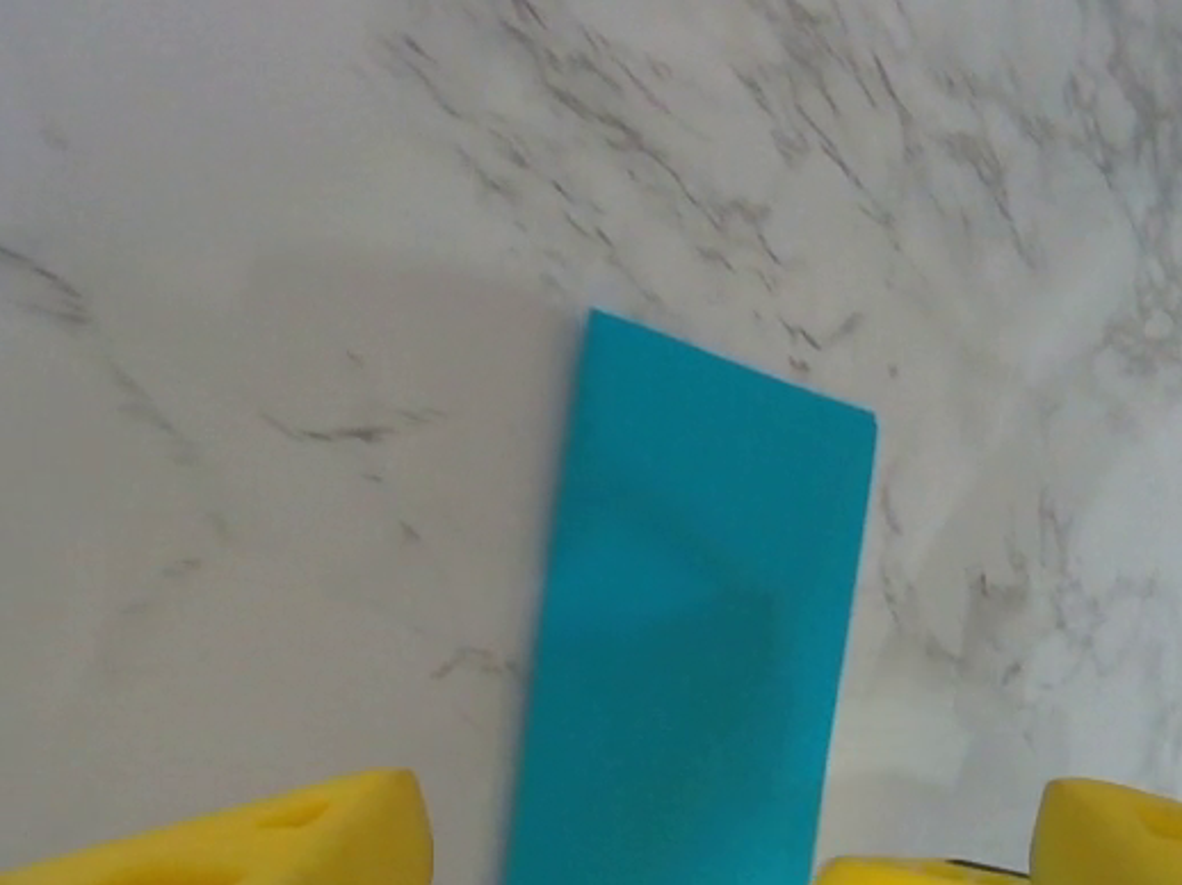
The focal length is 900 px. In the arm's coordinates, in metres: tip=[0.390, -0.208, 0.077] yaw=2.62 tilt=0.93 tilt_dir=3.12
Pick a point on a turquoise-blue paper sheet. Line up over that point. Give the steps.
Turquoise-blue paper sheet: at (713, 484)
Spot straight below the gripper: (409, 699)
Gap right in the picture ≈ 0.068 m
Gap up in the picture ≈ 0.031 m
Picture right, in the arm's axes = (cos(yaw), sin(yaw)) = (cos(2.62), sin(2.62)) = (-0.867, 0.498)
Picture up, in the arm's axes = (-sin(yaw), cos(yaw)) = (-0.498, -0.867)
Move = gap right · picture right + gap up · picture up = 0.068 · (-0.867, 0.498) + 0.031 · (-0.498, -0.867) = (-0.074, 0.007) m
New position = tip + move = (0.390, -0.208) + (-0.074, 0.007) = (0.316, -0.201) m
Length of the move = √((-0.074)² + 0.007²) = 0.074 m
Lined up already (within 0.02 m)? 0.074 ≥ 0.02, so no
